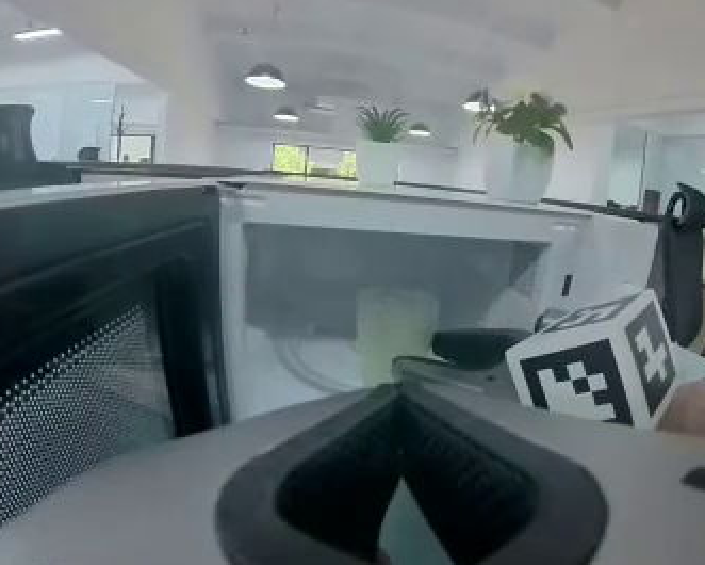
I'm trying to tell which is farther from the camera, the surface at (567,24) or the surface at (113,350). The surface at (567,24) is the more distant one.
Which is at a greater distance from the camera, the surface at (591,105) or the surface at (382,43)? The surface at (382,43) is further away.
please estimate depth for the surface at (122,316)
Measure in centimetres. 15.1cm.
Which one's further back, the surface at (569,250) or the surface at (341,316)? That's the surface at (341,316).
